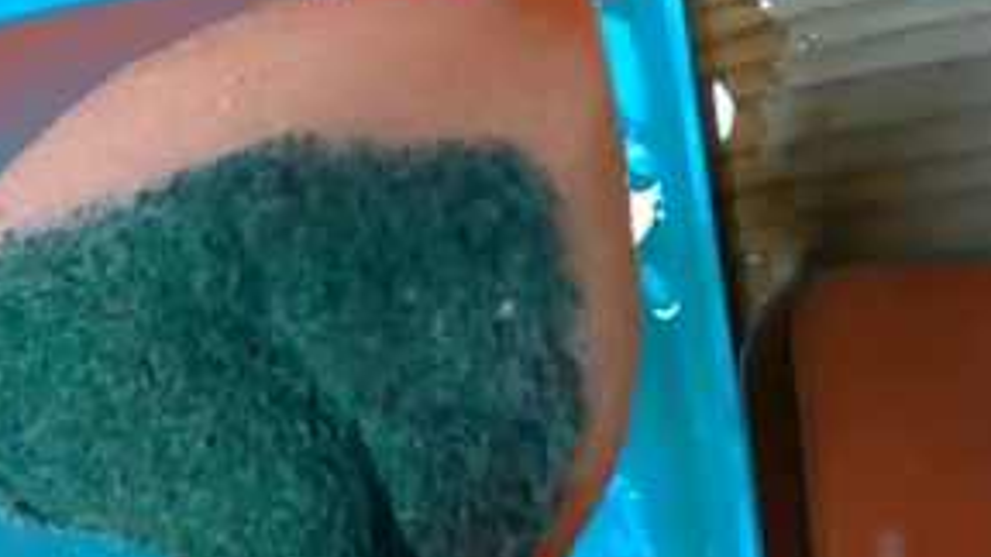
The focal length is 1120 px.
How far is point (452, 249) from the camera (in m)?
0.07
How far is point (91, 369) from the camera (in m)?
0.07
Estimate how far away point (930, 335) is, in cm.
25.8
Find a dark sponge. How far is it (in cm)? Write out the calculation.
Pixel: (246, 376)
Edges: (154, 552), (425, 146)
Apparent size = √((425 - 154)² + (552 - 146)²) = 488 px
Physical size ≈ 3.2 cm
Depth = focal length × physical size / apparent size = 1120 × 3.2 / 488 = 7.3 cm
